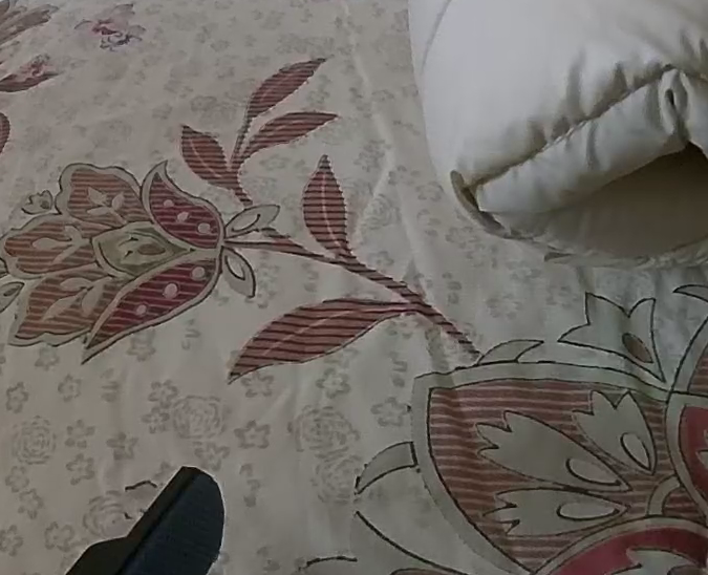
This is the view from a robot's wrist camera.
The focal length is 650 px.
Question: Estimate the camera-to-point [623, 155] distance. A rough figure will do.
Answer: ~9 cm

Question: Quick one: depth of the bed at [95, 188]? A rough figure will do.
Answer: ~19 cm

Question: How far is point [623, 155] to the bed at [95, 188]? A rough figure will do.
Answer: ~16 cm

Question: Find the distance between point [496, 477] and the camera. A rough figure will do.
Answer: ~13 cm

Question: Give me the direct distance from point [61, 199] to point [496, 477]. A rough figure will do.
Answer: ~16 cm

